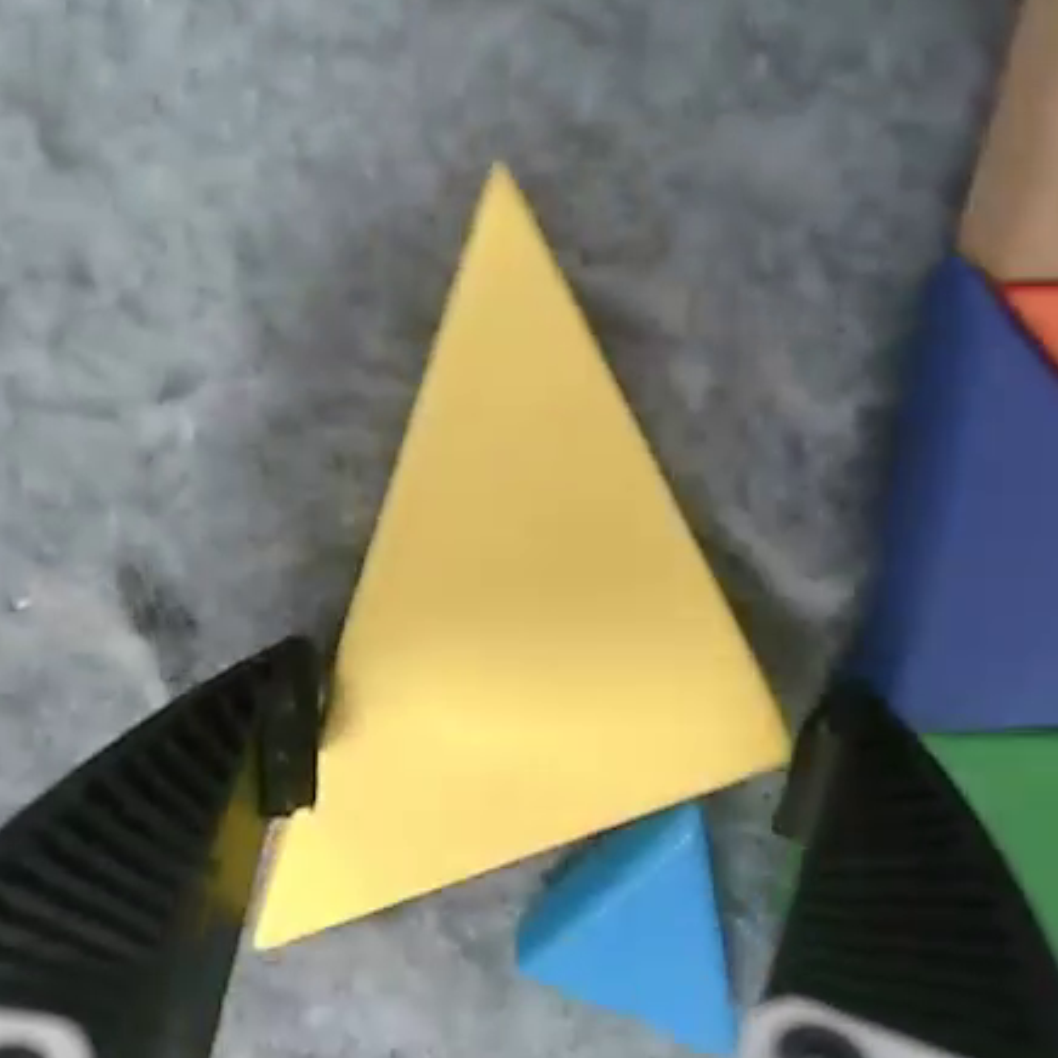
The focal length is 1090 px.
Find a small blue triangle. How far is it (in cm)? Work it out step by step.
Location: (636, 923)
Opposite edges: (517, 957), (721, 927)
Apparent size = sqrt((721 - 517)**2 + (957 - 927)**2) = 206 px
True size ~ 2.5 cm
Depth = focal length * true size / apparent size = 1090 * 2.5 / 206 = 13.2 cm
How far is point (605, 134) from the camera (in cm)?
9.6
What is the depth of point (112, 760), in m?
0.101
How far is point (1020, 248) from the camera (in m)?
0.092
